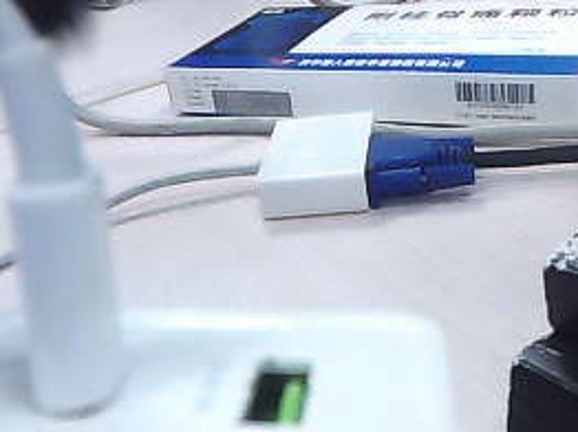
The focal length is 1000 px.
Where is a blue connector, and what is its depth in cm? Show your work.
Location: (402, 164)
Edge pixels: (367, 169), (473, 169)
Apparent size = 473 − 367 = 106 px
Actual size ≈ 3.6 cm
Distance = focal length × actual size / apparent size = 1000 × 3.6 / 106 = 34.0 cm
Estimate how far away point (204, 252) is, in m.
0.342
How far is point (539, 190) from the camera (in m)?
0.344
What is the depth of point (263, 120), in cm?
43.3
